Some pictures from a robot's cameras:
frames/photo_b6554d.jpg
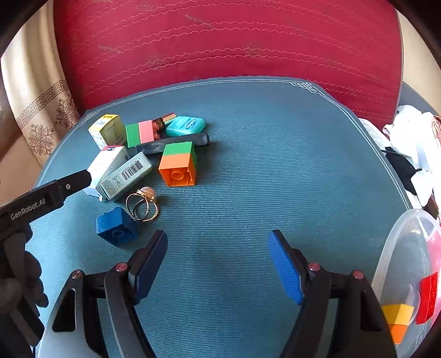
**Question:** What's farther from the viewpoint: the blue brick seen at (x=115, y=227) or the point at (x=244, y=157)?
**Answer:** the point at (x=244, y=157)

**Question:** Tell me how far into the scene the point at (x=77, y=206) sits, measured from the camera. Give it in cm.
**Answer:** around 18.1 centimeters

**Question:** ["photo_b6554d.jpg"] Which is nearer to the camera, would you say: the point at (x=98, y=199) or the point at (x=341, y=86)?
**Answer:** the point at (x=98, y=199)

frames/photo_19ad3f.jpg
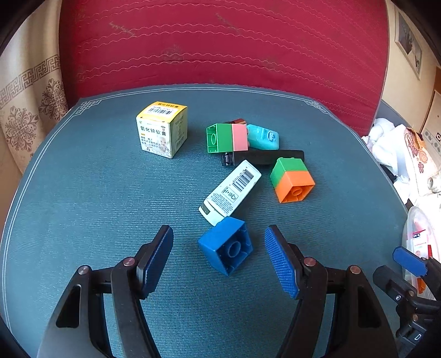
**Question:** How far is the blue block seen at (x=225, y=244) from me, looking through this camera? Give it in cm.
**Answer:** around 10.7 centimeters

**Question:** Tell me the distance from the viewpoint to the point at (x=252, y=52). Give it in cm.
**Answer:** around 40.6 centimeters

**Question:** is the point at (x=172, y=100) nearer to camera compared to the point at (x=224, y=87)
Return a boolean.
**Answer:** true

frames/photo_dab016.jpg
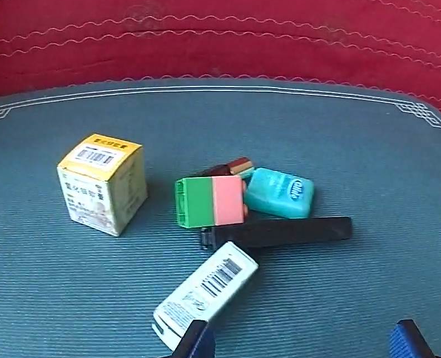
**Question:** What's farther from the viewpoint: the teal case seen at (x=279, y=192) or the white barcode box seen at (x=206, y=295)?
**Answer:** the teal case

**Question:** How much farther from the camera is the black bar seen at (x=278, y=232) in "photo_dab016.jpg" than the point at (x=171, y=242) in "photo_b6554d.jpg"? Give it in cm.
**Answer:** 6.6 centimeters

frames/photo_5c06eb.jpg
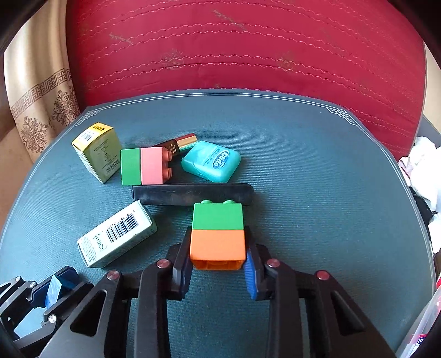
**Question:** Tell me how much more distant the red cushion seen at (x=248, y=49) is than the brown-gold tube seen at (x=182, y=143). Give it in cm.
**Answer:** around 15.8 centimeters

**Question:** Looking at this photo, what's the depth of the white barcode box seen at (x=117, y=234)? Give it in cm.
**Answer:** around 10.1 centimeters

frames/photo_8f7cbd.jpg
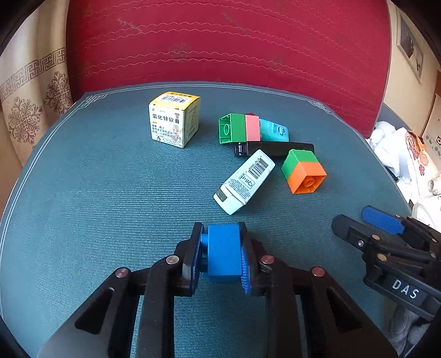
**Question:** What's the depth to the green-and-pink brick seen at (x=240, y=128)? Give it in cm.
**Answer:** around 17.3 centimeters

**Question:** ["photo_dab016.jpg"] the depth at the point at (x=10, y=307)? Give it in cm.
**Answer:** around 18.3 centimeters

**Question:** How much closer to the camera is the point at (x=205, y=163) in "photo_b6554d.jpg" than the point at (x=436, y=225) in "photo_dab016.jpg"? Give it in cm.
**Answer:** 5.9 centimeters

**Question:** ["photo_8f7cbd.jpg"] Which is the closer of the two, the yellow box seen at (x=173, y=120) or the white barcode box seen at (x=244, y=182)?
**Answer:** the white barcode box

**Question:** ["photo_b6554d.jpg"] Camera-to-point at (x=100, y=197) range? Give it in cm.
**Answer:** around 17.8 centimeters

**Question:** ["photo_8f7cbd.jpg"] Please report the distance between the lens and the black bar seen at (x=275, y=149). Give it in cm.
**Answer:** around 17.7 centimeters

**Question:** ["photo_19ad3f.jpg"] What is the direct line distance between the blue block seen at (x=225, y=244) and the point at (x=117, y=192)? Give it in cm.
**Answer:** around 12.6 centimeters

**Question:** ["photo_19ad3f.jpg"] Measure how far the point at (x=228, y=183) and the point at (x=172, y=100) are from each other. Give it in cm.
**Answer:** around 25.9 centimeters

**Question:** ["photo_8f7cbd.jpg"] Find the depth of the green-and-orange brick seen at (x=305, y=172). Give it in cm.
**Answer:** around 14.8 centimeters

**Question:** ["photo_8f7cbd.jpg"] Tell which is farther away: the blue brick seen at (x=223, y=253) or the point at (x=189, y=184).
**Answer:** the point at (x=189, y=184)

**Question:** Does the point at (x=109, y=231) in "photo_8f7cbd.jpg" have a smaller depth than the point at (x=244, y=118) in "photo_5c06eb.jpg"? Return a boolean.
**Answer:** true

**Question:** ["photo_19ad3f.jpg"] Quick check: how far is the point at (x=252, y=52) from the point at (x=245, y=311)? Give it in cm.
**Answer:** around 60.4 centimeters

